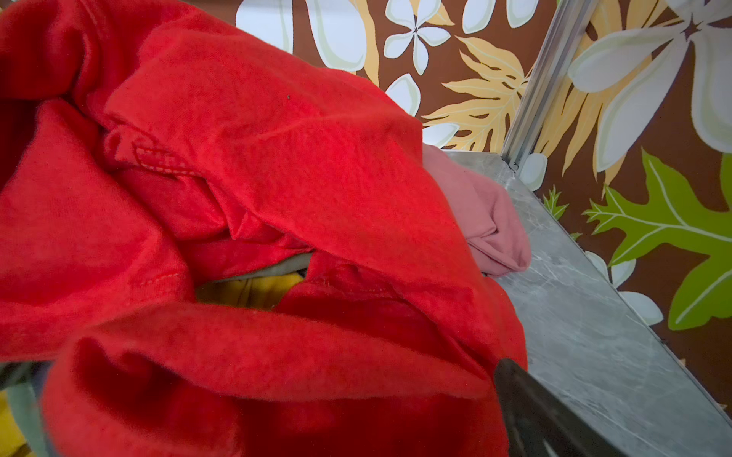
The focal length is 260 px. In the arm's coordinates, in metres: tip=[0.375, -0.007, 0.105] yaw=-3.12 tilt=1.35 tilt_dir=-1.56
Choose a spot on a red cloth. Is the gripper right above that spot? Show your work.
Red cloth: at (199, 157)
Going straight down, the gripper lands at: (357, 446)
Error right in the picture ≈ -0.066 m
Error up in the picture ≈ 0.055 m
Picture right, in the arm's axes = (cos(yaw), sin(yaw)) = (cos(-3.12), sin(-3.12)) = (-1.000, -0.022)
Picture up, in the arm's axes = (-sin(yaw), cos(yaw)) = (0.022, -1.000)
Move = error right × picture right + error up × picture up = -0.066 × (-1.000, -0.022) + 0.055 × (0.022, -1.000) = (0.067, -0.054) m
Target = tip + move = (0.375, -0.007) + (0.067, -0.054) = (0.442, -0.061) m
Length of the move = √(0.067² + (-0.054)²) = 0.086 m
Lined up (within 0.02 m)? 0.086 ≥ 0.02, so no
